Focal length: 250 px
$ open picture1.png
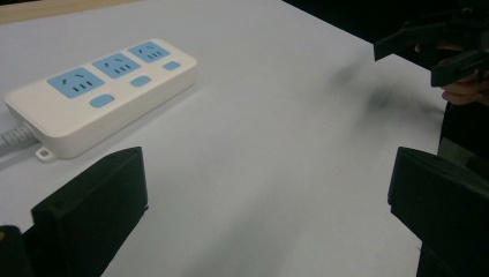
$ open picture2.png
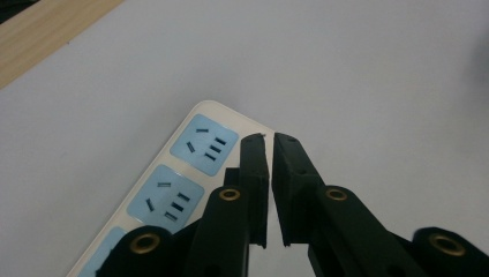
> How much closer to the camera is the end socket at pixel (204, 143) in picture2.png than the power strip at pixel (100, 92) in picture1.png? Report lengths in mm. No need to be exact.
57
